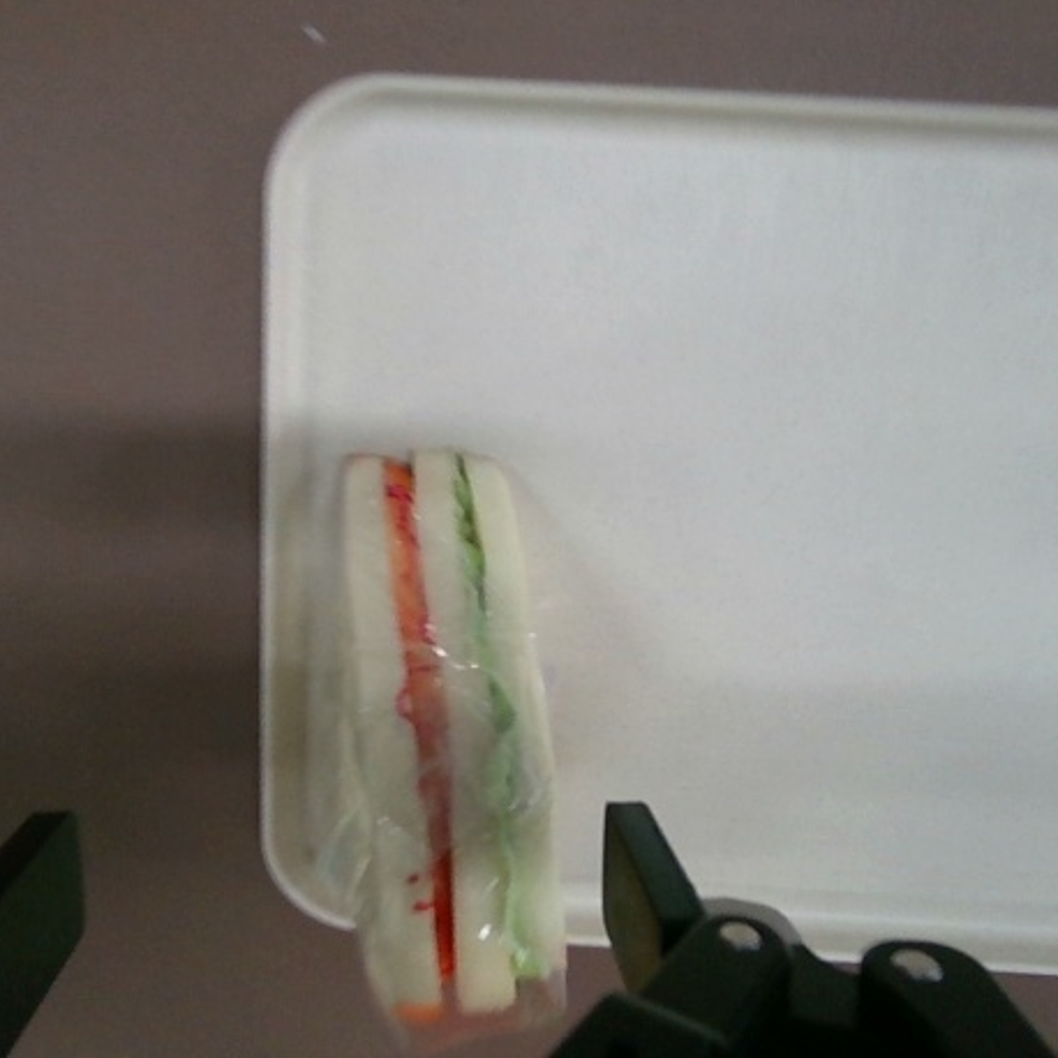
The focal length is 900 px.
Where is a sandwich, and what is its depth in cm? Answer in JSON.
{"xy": [437, 712], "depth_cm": 20.4}
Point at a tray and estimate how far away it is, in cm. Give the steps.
Location: (835, 412)
Opposite edges: (717, 893), (758, 97)
Apparent size = sqrt((758 - 717)^2 + (893 - 97)^2) = 797 px
Actual size: about 24.7 cm
Depth = focal length * actual size / apparent size = 900 * 24.7 / 797 = 27.9 cm
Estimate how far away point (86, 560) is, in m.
0.283
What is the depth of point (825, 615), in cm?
27.7
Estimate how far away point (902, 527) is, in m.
0.270
